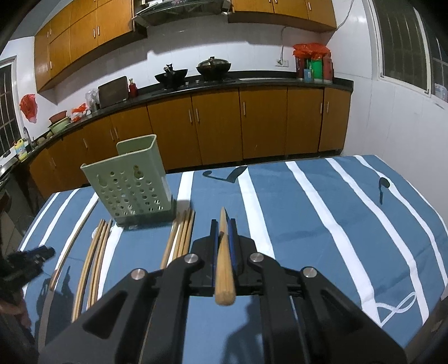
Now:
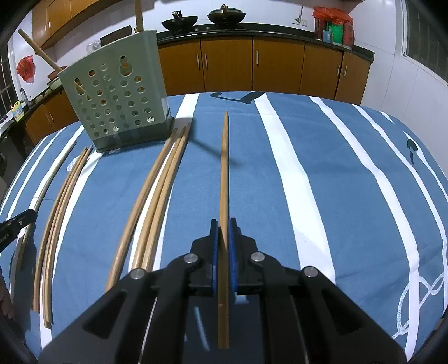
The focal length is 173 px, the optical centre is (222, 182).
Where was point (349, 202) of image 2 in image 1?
[304, 260]
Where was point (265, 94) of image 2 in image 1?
[247, 169]
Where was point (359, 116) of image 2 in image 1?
[331, 171]
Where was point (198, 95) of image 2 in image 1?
[193, 174]
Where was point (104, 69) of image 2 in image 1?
[121, 172]
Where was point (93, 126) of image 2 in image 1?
[115, 209]
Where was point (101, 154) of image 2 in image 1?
[121, 228]
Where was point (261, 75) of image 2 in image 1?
[249, 125]
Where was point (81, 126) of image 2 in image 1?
[95, 194]
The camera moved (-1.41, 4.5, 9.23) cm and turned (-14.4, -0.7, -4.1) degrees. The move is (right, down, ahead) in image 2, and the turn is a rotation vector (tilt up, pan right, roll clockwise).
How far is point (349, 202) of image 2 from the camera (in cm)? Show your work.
Same point in image 1: (304, 260)
Lens distortion: too large to triangulate
Depth: about 14.0 cm
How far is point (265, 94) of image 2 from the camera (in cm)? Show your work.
Same point in image 1: (247, 169)
Lens distortion: too large to triangulate
Depth: about 30.7 cm
